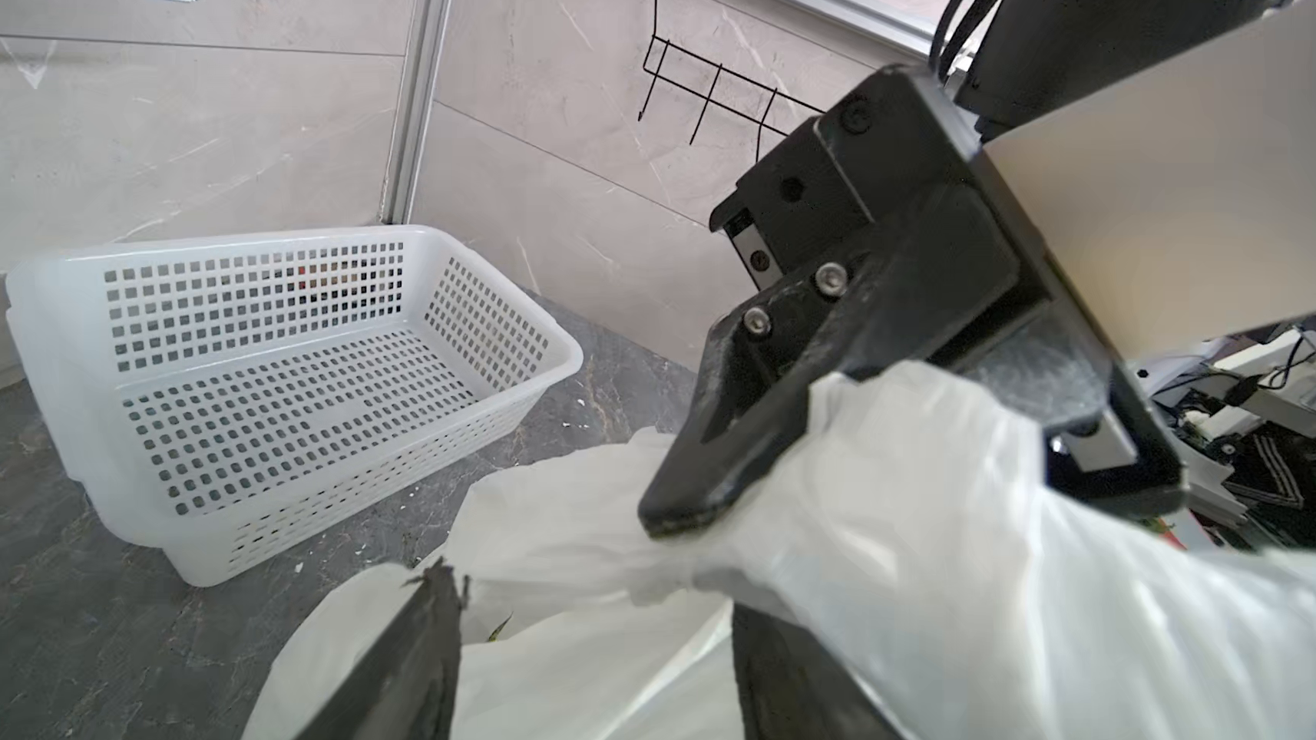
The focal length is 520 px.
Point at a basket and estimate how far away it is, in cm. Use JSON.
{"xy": [259, 378], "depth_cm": 46.1}
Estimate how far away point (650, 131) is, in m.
0.718
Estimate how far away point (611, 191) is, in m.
0.757
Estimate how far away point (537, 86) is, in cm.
72.3
